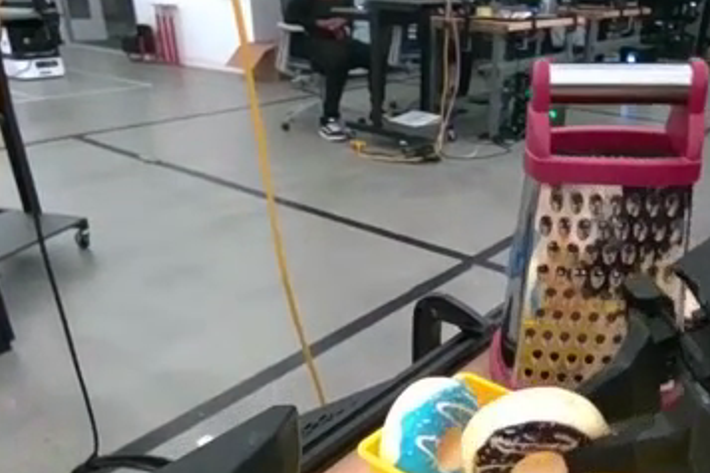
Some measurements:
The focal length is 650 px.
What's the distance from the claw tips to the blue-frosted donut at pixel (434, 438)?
approx. 27.6 cm
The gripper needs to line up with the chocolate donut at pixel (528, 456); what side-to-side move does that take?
3.8 cm to the right
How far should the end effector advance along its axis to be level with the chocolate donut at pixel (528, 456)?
approx. 19.9 cm
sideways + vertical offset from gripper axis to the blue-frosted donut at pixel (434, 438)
1.1 cm to the left, 14.3 cm down
